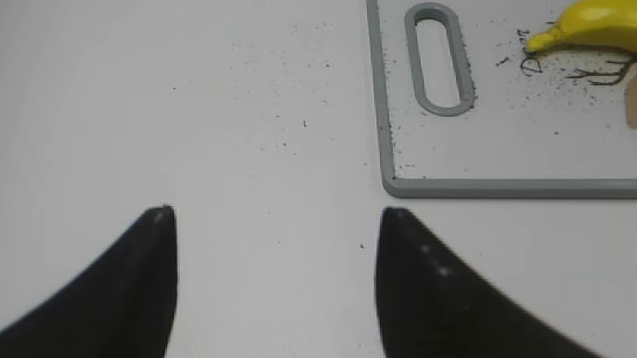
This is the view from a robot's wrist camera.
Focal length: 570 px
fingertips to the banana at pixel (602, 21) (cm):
37
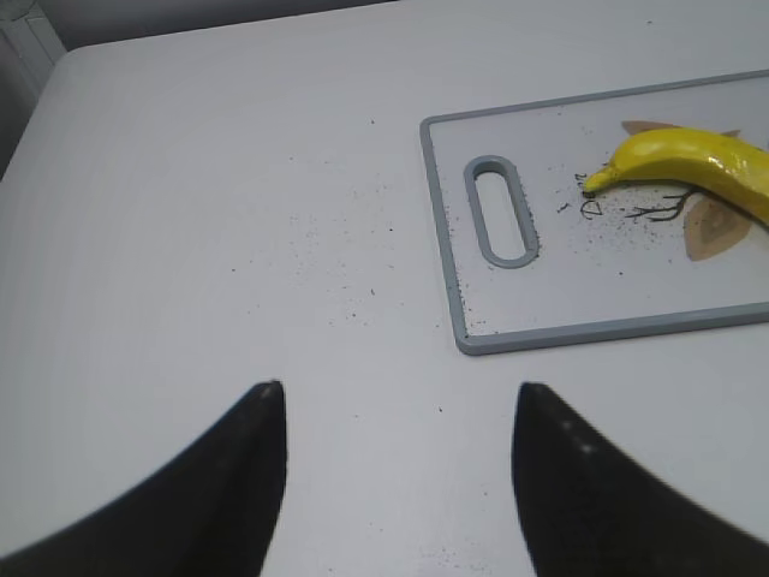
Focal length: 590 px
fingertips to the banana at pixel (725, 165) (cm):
37
